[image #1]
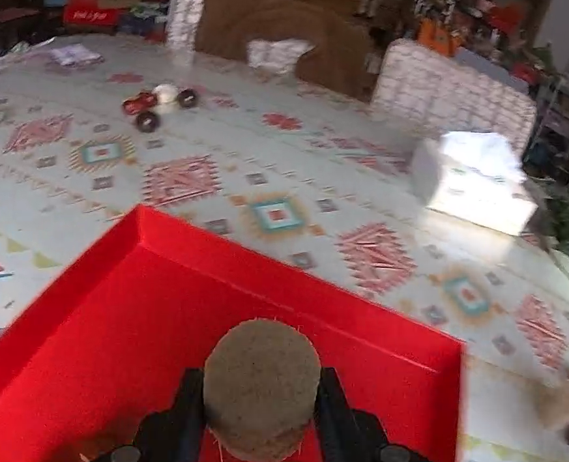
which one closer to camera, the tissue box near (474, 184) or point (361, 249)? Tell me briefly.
Closer: point (361, 249)
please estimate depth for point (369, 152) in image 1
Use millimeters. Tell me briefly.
Approximately 507 mm.
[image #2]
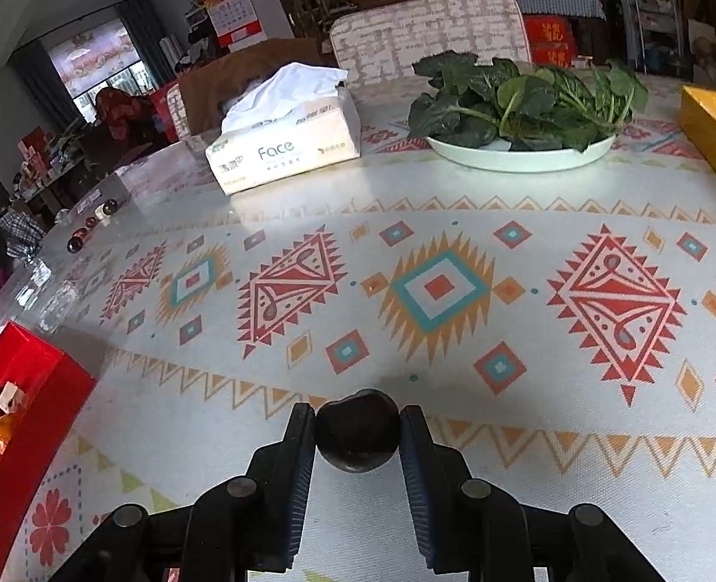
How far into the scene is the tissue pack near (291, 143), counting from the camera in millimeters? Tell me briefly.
Depth: 317 mm.
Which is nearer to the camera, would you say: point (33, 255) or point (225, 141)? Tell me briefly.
Point (225, 141).
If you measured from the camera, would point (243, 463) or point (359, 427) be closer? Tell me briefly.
Point (359, 427), I think.
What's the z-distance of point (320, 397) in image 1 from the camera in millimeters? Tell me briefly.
About 98 mm.
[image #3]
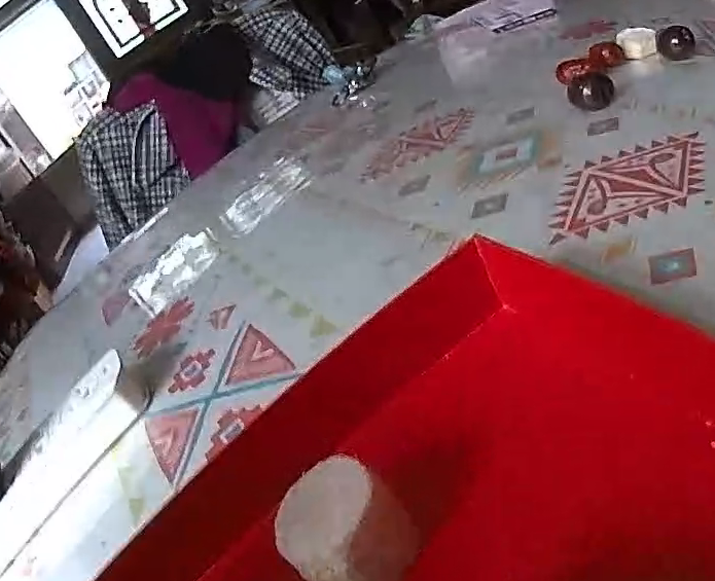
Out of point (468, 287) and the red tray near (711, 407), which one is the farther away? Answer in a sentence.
I'd go with point (468, 287).
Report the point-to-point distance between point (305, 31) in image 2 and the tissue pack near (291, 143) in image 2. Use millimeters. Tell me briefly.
Somewhere around 3079 mm.
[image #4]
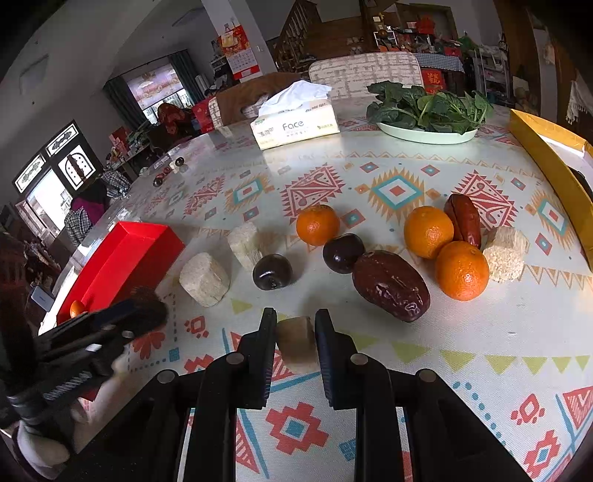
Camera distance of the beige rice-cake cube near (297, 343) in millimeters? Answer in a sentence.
The camera is 110 mm from the beige rice-cake cube near (297, 343).
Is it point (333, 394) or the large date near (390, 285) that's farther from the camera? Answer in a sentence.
The large date near (390, 285) is deeper.
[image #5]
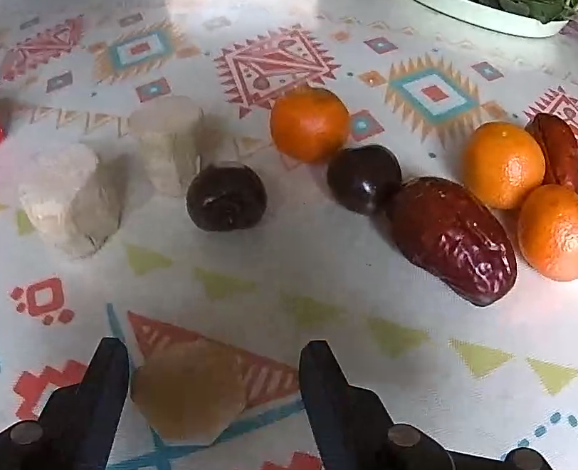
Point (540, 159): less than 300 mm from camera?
Yes.
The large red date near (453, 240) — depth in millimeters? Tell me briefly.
Depth: 133 mm.
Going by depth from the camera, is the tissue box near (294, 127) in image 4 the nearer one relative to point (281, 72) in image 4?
Yes.
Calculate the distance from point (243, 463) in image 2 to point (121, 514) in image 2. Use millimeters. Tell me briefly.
Looks like 94 mm.
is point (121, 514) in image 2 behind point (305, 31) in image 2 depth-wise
No.
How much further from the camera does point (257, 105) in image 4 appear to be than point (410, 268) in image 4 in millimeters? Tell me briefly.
658 mm.
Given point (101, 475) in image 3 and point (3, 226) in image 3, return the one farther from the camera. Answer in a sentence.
It's point (3, 226) in image 3.
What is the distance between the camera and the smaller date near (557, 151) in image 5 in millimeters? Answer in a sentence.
I'd estimate 159 mm.
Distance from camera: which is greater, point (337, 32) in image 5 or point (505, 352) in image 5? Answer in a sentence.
Point (337, 32) in image 5 is further away.
